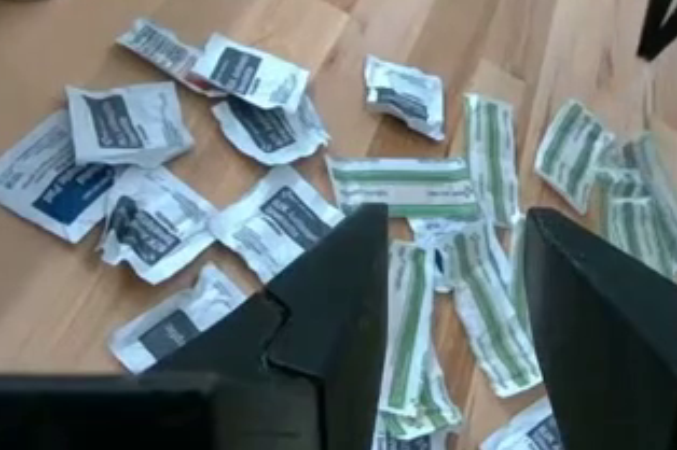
Q1. Does the green-white strip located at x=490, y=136 appear to the left or to the right of the white sachet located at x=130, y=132 in the frame?
A. left
B. right
A1. B

Q2. Is the white sachet wider than 0.9 inches in width?
A. No
B. Yes
A2. B

